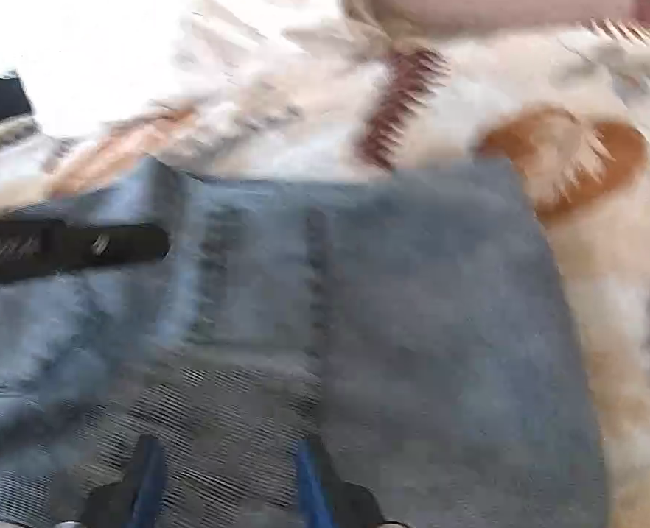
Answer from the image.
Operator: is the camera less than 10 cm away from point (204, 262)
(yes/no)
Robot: no
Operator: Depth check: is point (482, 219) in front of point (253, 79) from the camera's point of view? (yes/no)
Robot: yes
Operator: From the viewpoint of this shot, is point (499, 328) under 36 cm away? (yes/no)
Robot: yes
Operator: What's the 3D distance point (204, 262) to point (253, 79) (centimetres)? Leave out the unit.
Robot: 25.0
